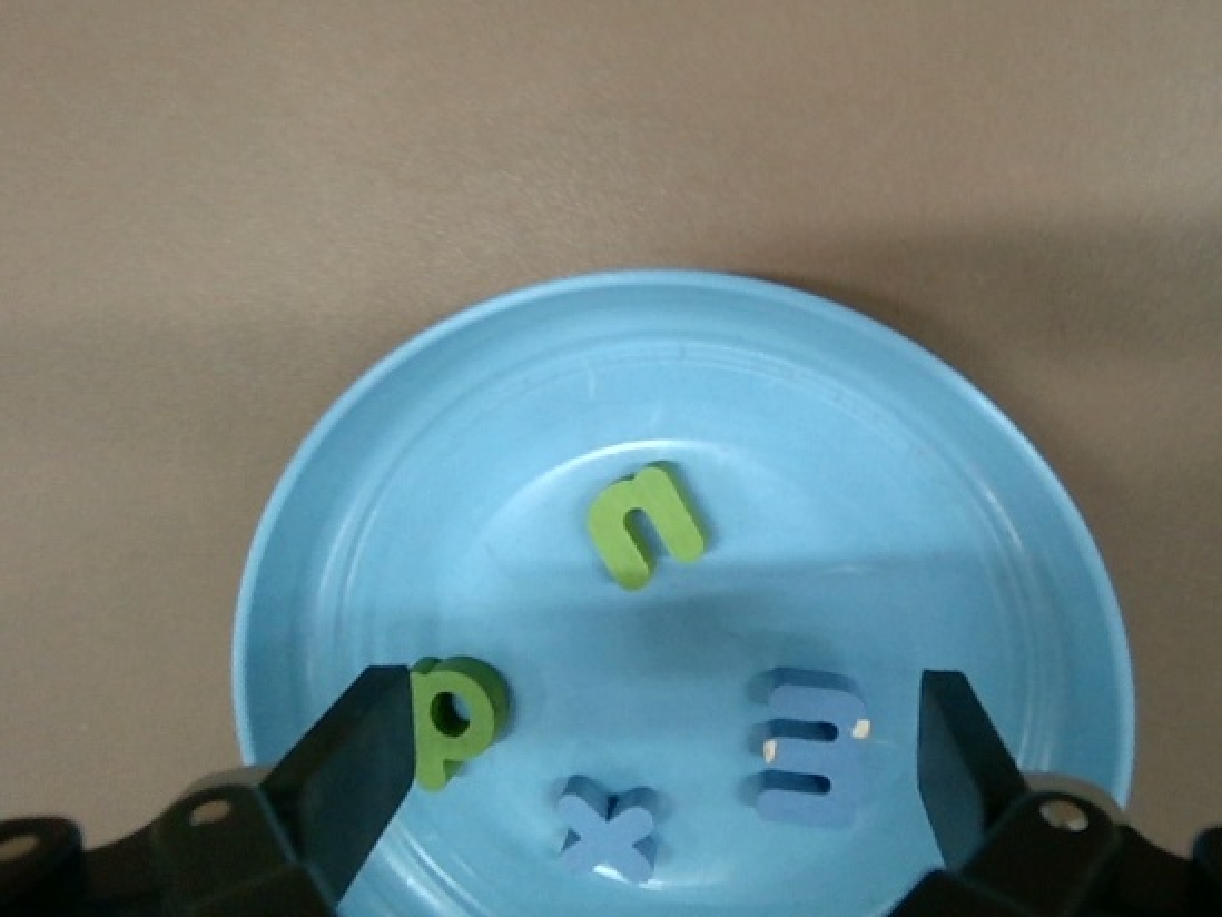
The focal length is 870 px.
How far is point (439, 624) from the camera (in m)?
0.213
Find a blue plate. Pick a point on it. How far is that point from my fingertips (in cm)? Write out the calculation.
Where the fingertips would meet: at (665, 718), depth ≈ 16.4 cm
Blue plate: at (893, 537), depth ≈ 19.9 cm
Forward = object depth − fingertip depth = 19.9 − 16.4 = 3.5 cm
Right of the fingertips ≈ 5.1 cm
Down from the fingertips ≈ -2.9 cm
Straight-line distance = √(forward² + right² + down²) = √(3.5² + 5.1² + (-2.9)²) = 6.8 cm
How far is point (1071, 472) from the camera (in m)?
0.199
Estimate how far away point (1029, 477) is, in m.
0.172
